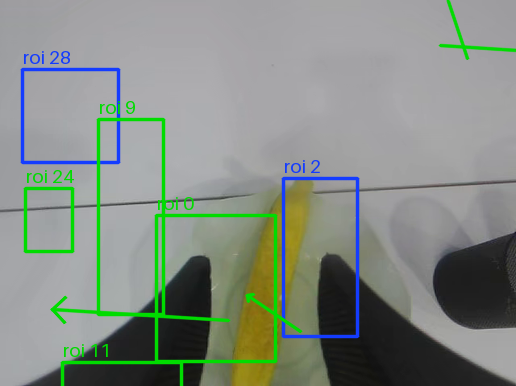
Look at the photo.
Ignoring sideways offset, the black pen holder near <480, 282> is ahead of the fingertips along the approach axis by 19.1 centimetres.
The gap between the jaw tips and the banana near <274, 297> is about 23.6 centimetres.
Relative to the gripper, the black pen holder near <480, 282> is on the right.
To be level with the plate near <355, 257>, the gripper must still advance 22.9 centimetres.
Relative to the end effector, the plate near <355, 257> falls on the right.
